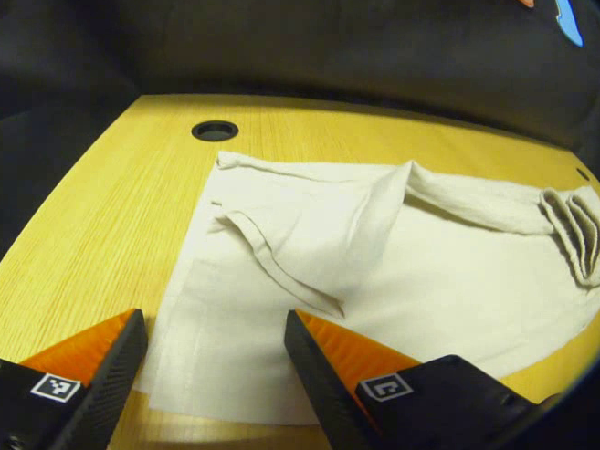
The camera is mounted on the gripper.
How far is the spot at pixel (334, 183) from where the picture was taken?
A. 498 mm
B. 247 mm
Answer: B.
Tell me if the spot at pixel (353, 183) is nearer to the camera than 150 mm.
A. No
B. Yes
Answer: A.
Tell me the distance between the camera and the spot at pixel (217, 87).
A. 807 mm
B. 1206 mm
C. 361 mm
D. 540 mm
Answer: C.
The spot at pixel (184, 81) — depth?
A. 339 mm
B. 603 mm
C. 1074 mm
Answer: A.
